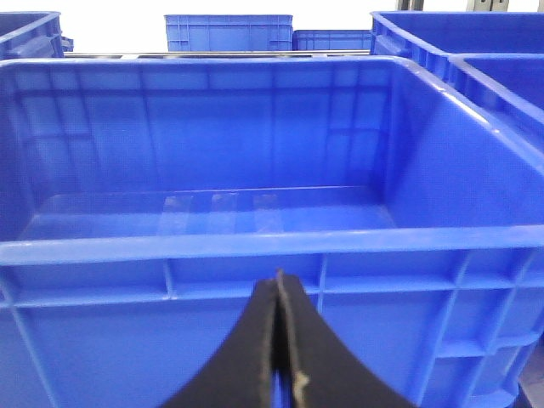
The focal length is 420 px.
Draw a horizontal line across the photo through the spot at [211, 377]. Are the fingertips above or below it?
Above.
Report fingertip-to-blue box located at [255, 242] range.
2.4 inches.
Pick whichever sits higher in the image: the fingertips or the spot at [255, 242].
The spot at [255, 242].
